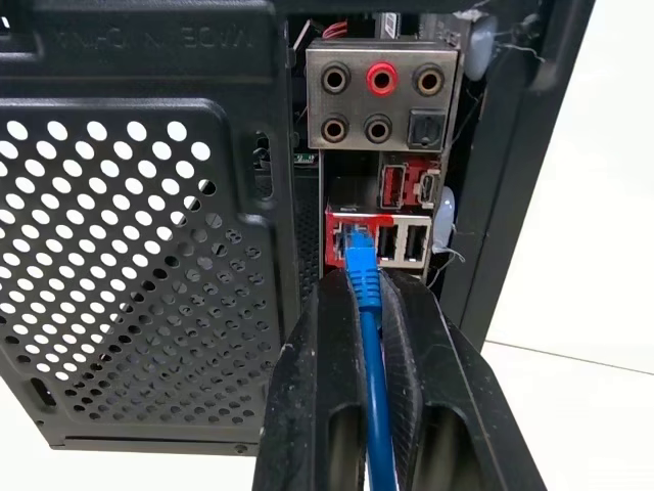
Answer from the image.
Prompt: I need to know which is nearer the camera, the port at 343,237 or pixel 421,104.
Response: pixel 421,104

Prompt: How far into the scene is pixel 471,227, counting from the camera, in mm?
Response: 115 mm

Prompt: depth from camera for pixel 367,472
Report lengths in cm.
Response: 6.4 cm

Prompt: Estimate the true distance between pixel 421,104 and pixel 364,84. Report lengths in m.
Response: 0.015 m

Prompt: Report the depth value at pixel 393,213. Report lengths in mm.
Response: 117 mm

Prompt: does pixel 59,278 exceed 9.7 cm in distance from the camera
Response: yes

